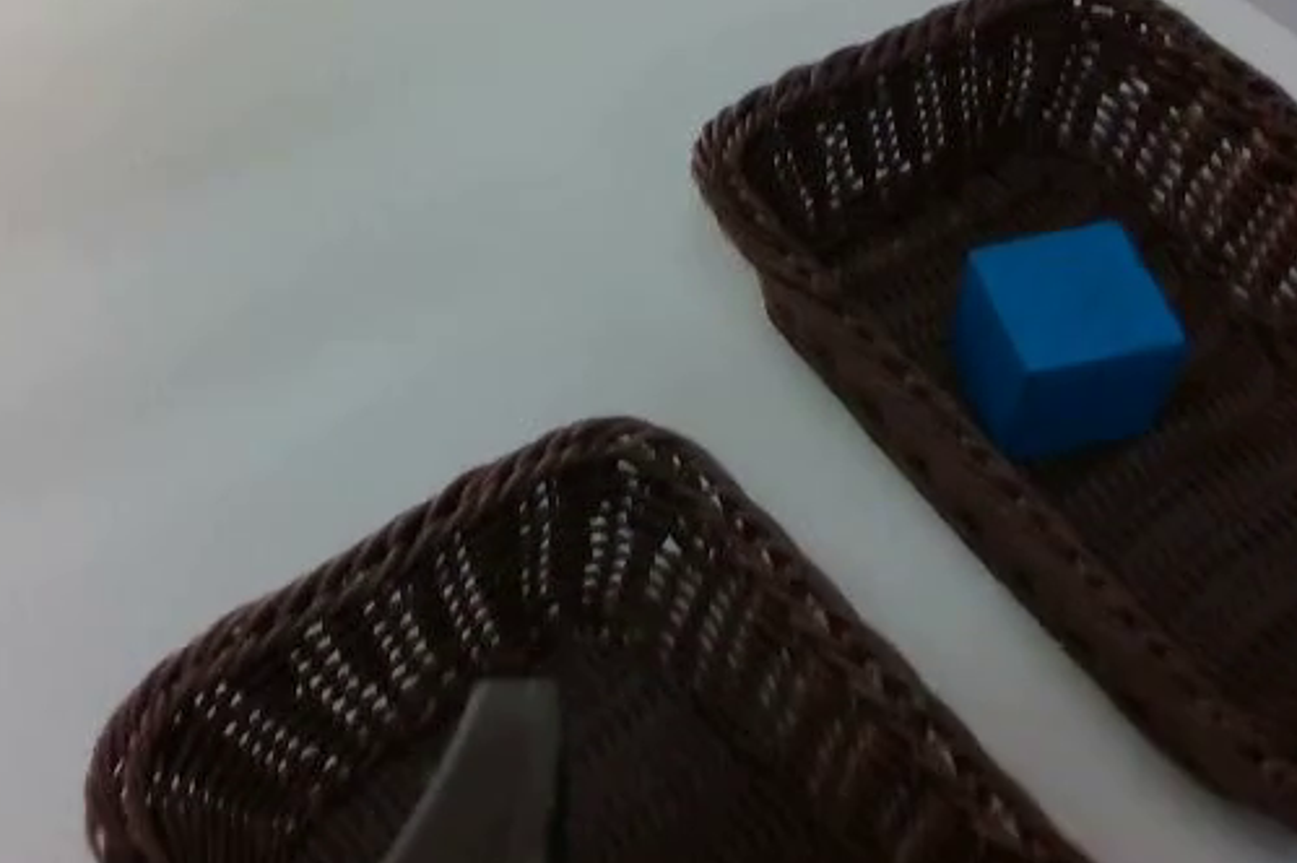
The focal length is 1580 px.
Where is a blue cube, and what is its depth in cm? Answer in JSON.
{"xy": [1069, 347], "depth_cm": 47.5}
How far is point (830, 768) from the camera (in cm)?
43.6
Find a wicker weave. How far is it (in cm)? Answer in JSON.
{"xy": [1196, 554], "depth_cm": 49.3}
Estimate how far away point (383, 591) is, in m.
0.434
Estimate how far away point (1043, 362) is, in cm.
47.2
